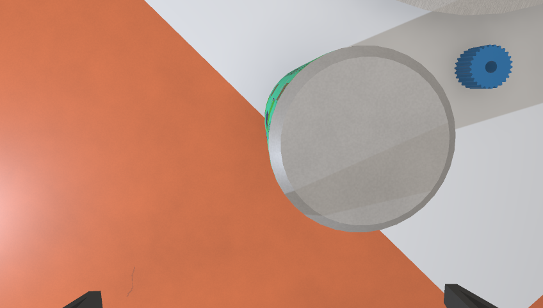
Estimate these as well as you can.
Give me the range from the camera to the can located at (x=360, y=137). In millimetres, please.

141 mm

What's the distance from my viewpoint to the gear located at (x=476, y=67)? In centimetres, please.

24.0 cm

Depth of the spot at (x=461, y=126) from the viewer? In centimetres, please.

26.5 cm

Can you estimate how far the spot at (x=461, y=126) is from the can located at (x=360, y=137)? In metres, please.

0.155 m

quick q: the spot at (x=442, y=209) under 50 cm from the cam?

Yes

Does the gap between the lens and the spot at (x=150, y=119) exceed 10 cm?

Yes

